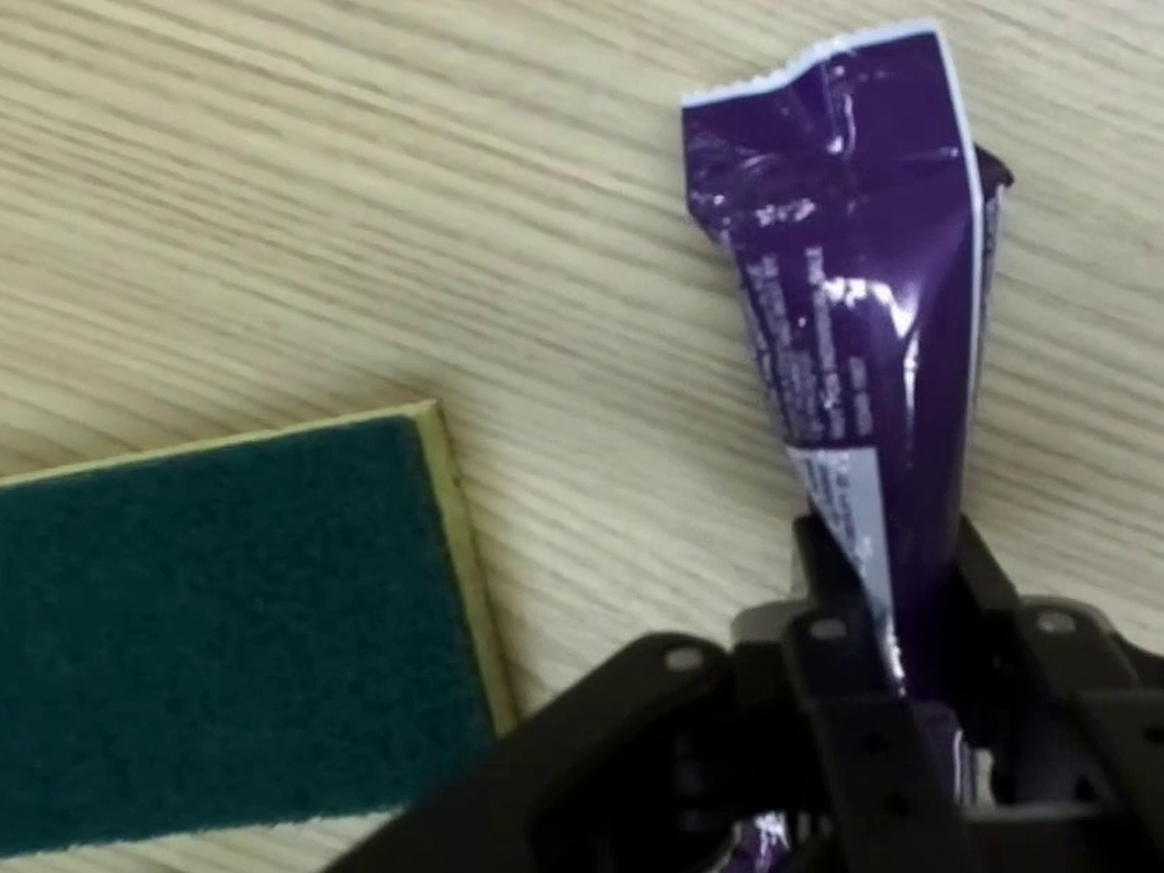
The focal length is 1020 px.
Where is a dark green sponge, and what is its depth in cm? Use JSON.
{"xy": [183, 622], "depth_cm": 17.9}
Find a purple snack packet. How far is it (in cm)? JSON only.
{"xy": [841, 182], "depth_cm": 13.1}
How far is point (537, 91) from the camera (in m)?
0.17
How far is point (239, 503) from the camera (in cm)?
17.3
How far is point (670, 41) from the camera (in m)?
0.17
